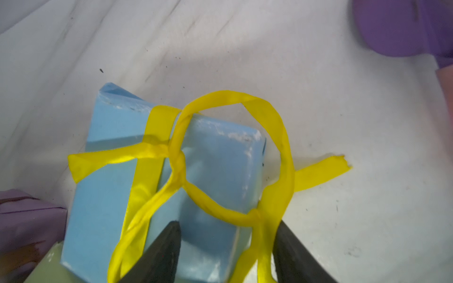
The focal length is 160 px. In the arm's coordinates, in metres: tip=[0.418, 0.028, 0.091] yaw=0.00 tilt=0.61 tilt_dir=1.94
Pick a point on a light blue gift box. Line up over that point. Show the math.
Light blue gift box: pixel (224, 146)
Spot straight below the gripper: (224, 229)
Gap right in the image ≈ 0.001 m
Gap up in the image ≈ 0.046 m
Image right, in the arm's axes = (cos(yaw), sin(yaw)) = (cos(0.00), sin(0.00)) = (1.000, 0.000)
Image up, in the arm's axes = (-sin(yaw), cos(yaw)) = (0.000, 1.000)
Move = gap right * image right + gap up * image up = 0.001 * (1.000, 0.000) + 0.046 * (0.000, 1.000) = (0.001, 0.046) m
New position = tip + move = (0.418, 0.028) + (0.001, 0.046) = (0.419, 0.074) m
Distance to move = sqrt(0.001^2 + 0.046^2) = 0.046 m
Lined up before moving (within 0.02 m)? 0.046 >= 0.02, so no
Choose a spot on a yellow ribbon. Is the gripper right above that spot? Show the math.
Yellow ribbon: pixel (263, 218)
Spot straight below the gripper: (224, 229)
Gap right in the image ≈ 0.023 m
Gap up in the image ≈ 0.008 m
Image right, in the arm's axes = (cos(yaw), sin(yaw)) = (cos(0.00), sin(0.00)) = (1.000, 0.000)
Image up, in the arm's axes = (-sin(yaw), cos(yaw)) = (0.000, 1.000)
Move = gap right * image right + gap up * image up = 0.023 * (1.000, 0.000) + 0.008 * (0.000, 1.000) = (0.023, 0.008) m
New position = tip + move = (0.418, 0.028) + (0.023, 0.008) = (0.441, 0.036) m
Distance to move = sqrt(0.023^2 + 0.008^2) = 0.024 m
Lined up (within 0.02 m)? 0.024 >= 0.02, so no
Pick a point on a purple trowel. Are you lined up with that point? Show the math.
Purple trowel: pixel (403, 27)
Spot straight below the gripper: (224, 229)
Gap right in the image ≈ 0.129 m
Gap up in the image ≈ 0.132 m
Image right, in the arm's axes = (cos(yaw), sin(yaw)) = (cos(0.00), sin(0.00)) = (1.000, 0.000)
Image up, in the arm's axes = (-sin(yaw), cos(yaw)) = (0.000, 1.000)
Move = gap right * image right + gap up * image up = 0.129 * (1.000, 0.000) + 0.132 * (0.000, 1.000) = (0.129, 0.132) m
New position = tip + move = (0.418, 0.028) + (0.129, 0.132) = (0.547, 0.160) m
Distance to move = sqrt(0.129^2 + 0.132^2) = 0.185 m
Lined up (within 0.02 m)? 0.185 >= 0.02, so no
